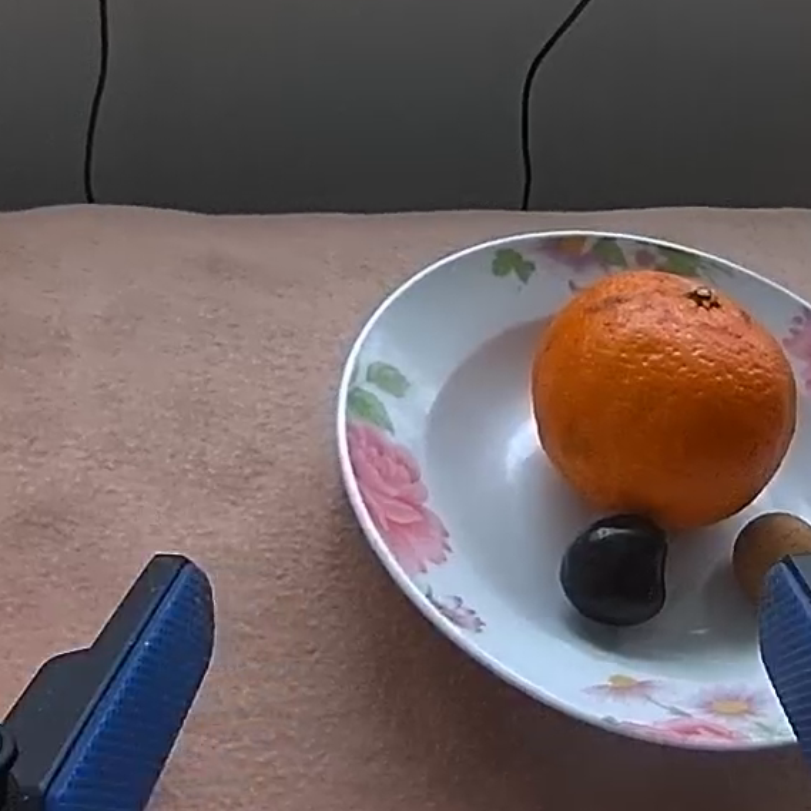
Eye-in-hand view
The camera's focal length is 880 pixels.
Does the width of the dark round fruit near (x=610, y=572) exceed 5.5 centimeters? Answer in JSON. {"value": false}
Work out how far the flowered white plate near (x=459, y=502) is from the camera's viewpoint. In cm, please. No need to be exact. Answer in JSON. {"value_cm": 23}
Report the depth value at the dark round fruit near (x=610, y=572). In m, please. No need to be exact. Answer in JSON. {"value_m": 0.21}
